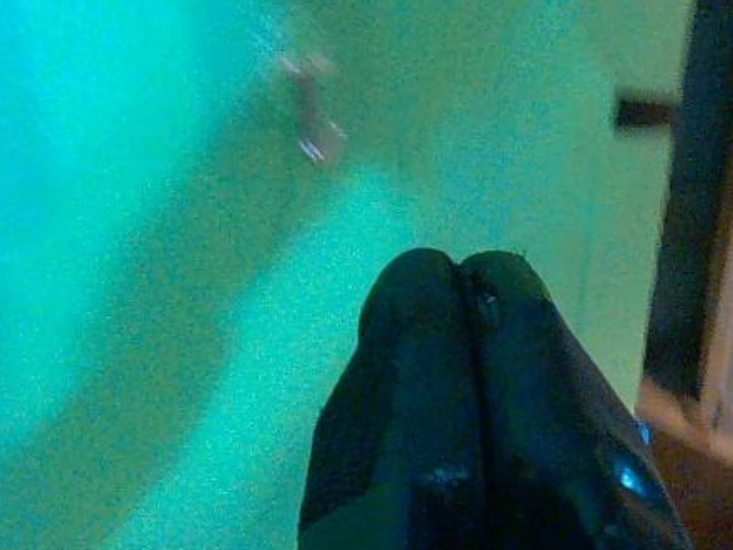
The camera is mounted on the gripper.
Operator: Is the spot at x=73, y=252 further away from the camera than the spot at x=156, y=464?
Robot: no
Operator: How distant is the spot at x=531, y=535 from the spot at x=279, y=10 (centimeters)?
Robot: 14.5 centimeters
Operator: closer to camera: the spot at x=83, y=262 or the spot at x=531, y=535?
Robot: the spot at x=531, y=535
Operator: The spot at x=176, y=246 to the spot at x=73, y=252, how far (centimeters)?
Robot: 2.5 centimeters
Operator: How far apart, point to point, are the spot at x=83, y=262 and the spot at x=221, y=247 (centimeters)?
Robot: 3.5 centimeters
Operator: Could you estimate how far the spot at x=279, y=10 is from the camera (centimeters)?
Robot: 16.8 centimeters
